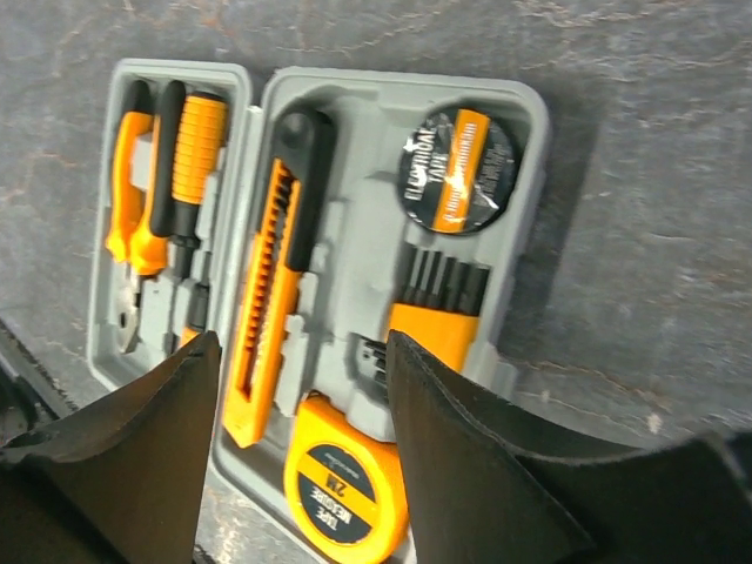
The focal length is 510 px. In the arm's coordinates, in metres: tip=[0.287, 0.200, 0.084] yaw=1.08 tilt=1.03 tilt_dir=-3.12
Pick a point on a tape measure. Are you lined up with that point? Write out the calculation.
Tape measure: pixel (344, 490)
Spot straight below the gripper: (420, 320)
Error right in the picture ≈ -0.020 m
Error up in the picture ≈ -0.069 m
Picture right, in the arm's axes = (cos(yaw), sin(yaw)) = (cos(1.08), sin(1.08)) = (0.471, 0.882)
Picture up, in the arm's axes = (-sin(yaw), cos(yaw)) = (-0.882, 0.471)
Move = error right × picture right + error up × picture up = -0.020 × (0.471, 0.882) + (-0.069) × (-0.882, 0.471) = (0.051, -0.050) m
Target = tip + move = (0.287, 0.200) + (0.051, -0.050) = (0.338, 0.150) m
Length of the move = √(0.051² + (-0.050)²) = 0.071 m
Lined up (within 0.02 m)? 0.071 ≥ 0.02, so no
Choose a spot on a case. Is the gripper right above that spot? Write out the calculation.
Case: pixel (376, 105)
Spot straight below the gripper: (420, 320)
Error right in the picture ≈ -0.015 m
Error up in the picture ≈ 0.087 m
Picture right, in the arm's axes = (cos(yaw), sin(yaw)) = (cos(1.08), sin(1.08)) = (0.471, 0.882)
Picture up, in the arm's axes = (-sin(yaw), cos(yaw)) = (-0.882, 0.471)
Move = error right × picture right + error up × picture up = -0.015 × (0.471, 0.882) + 0.087 × (-0.882, 0.471) = (-0.084, 0.028) m
Target = tip + move = (0.287, 0.200) + (-0.084, 0.028) = (0.203, 0.228) m
Length of the move = √((-0.084)² + 0.028²) = 0.089 m
Lined up (within 0.02 m)? 0.089 ≥ 0.02, so no
